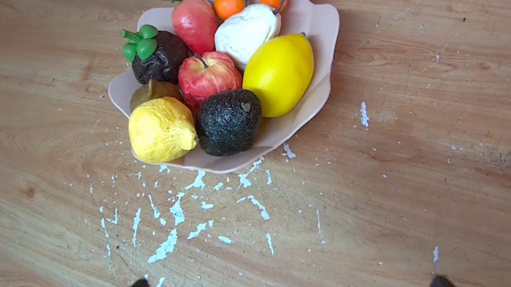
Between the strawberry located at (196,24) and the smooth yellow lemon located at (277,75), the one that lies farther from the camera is the strawberry.
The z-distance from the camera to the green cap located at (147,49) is 310 millimeters.
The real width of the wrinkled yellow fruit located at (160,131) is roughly 54 millimeters.
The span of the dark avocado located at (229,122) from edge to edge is 59 millimeters.
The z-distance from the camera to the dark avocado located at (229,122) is 257 millimeters.
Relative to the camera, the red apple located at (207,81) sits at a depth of 304 millimeters.
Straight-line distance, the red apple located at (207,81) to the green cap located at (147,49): 71 millimeters.
